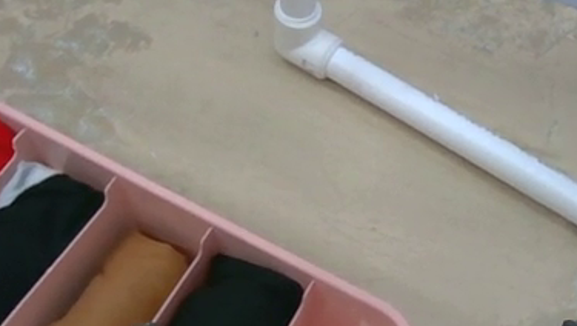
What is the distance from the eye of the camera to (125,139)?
0.471m

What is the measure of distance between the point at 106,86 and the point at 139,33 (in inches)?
2.13

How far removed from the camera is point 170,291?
361 mm

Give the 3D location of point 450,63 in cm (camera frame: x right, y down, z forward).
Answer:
(12.7, -7.8, 51.2)

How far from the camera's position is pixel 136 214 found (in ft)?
1.232

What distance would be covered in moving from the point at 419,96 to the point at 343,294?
0.183 m

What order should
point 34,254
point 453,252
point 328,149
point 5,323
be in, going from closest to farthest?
point 5,323 → point 34,254 → point 453,252 → point 328,149

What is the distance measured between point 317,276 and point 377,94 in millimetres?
178

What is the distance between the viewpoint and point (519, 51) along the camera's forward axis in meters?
0.520

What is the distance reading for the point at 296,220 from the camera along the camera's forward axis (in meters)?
0.439

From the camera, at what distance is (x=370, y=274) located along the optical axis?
0.419 meters

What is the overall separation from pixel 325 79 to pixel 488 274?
0.185 m

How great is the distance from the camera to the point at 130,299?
0.355m

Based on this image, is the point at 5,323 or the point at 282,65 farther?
the point at 282,65

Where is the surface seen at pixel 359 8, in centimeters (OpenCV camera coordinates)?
(5.9, -12.6, 54.1)

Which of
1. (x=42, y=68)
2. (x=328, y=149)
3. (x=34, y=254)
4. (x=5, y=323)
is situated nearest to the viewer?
(x=5, y=323)

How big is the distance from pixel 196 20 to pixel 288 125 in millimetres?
121

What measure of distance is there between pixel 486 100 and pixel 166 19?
0.831 feet

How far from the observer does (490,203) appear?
446mm

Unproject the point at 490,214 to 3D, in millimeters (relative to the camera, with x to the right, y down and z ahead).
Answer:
(137, 35, 441)

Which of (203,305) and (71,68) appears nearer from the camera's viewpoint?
(203,305)

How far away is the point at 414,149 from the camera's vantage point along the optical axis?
18.43 inches

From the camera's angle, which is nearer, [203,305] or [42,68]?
[203,305]
